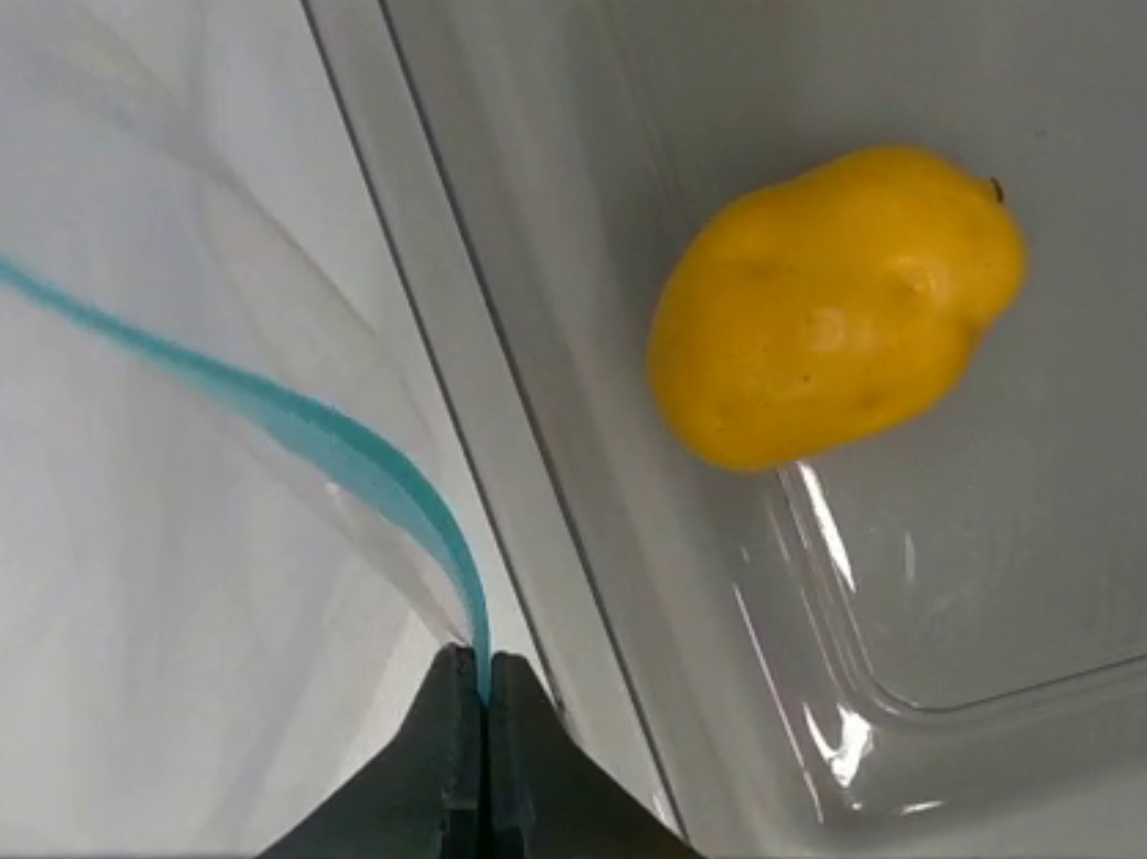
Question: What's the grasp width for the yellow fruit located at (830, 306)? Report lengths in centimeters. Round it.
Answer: 6

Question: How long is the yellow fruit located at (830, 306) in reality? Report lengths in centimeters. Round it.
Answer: 9

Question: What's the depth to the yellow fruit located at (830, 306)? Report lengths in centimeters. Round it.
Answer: 25

